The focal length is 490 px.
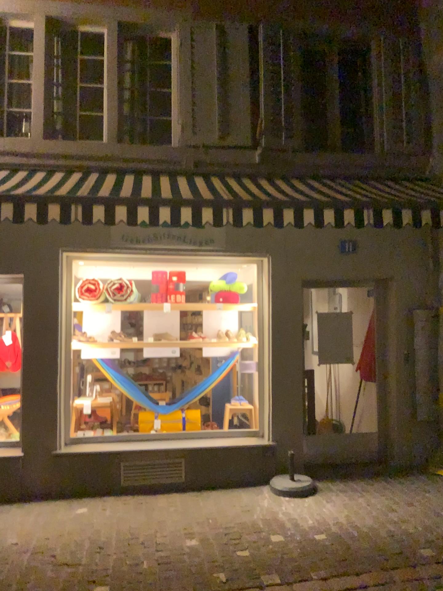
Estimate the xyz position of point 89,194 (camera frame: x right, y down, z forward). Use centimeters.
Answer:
(-108, -79, 410)

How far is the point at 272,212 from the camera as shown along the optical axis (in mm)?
4016

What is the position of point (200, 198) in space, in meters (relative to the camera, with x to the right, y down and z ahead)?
(-0.17, -0.77, 4.18)

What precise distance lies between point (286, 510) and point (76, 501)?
80.1 inches

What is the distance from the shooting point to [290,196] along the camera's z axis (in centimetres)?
438

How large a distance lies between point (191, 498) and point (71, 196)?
9.93ft

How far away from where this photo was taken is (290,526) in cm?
406

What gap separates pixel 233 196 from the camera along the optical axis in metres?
4.33

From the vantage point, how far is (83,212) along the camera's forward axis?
3791 millimetres

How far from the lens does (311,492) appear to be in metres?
4.73

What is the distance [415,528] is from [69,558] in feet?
8.86

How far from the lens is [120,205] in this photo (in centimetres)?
387

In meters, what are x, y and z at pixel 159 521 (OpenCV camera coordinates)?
(-0.52, 1.99, 4.23)

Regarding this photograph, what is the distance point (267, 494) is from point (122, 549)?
1.59 m

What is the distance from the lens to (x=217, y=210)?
13.1 feet

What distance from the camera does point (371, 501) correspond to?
4559mm
